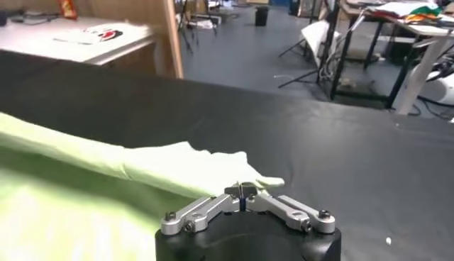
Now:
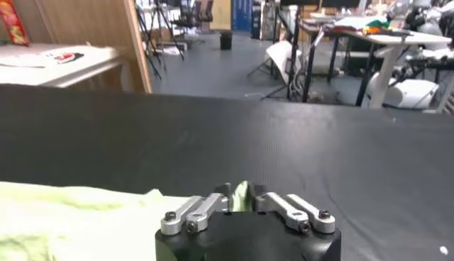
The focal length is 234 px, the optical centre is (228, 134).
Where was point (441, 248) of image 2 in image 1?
[389, 239]
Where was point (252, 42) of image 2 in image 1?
[289, 19]
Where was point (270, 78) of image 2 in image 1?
[302, 60]
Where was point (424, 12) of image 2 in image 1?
out of view
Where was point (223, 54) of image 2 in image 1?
[257, 30]
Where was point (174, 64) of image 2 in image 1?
[206, 39]
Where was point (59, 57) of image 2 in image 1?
[102, 34]
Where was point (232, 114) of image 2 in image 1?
[246, 105]
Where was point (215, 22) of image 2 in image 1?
out of view
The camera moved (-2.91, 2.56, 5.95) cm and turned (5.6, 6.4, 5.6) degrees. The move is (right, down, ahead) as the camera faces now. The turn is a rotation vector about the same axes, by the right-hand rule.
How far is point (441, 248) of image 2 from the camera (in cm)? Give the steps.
In image 1: (389, 239)
Lens distortion: small
Corrected for the turn = (389, 239) rotated by (-5.6, -6.4, -5.6) degrees = (369, 244)
Disparity in x = 369 - 441 = -72 px
Pixels from centre = 369 - 228 = 141 px
Depth = (focal length × move right - pixels from centre × move ahead) / disparity = (234 × (-2.91) - 141 × 5.95) / (-72) = (-680.94 - 838.95) / (-72) = -1519.89 / (-72) = 21.1 cm
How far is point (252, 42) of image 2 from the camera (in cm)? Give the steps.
In image 1: (289, 19)
Lens distortion: small
Corrected for the turn = (289, 19) rotated by (-5.6, -6.4, -5.6) degrees = (250, 44)
Disparity in x = 250 - 252 = -2 px, too small to triangulate
Estimated depth ≈ 556.9 cm
